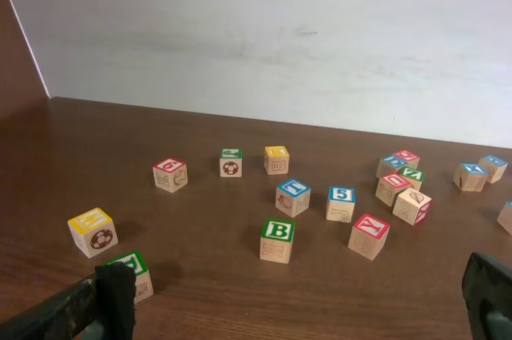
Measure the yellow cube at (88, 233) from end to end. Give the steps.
Real size ≈ 4.0 cm
Opposite edges: (73, 241), (113, 223)
Size in the image = √((113 − 73)² + (241 − 223)²) = 44 px
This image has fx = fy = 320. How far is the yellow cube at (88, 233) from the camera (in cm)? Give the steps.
Depth = focal length × real size ÷ size in the image = 320 × 4.0 ÷ 44 = 29.1 cm
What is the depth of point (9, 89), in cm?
57.6
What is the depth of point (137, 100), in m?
0.645
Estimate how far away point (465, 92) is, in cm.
56.4
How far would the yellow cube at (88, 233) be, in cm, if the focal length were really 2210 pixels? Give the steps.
Depth = focal length × real size ÷ size in the image = 2210 × 4.0 ÷ 44 = 200.9 cm
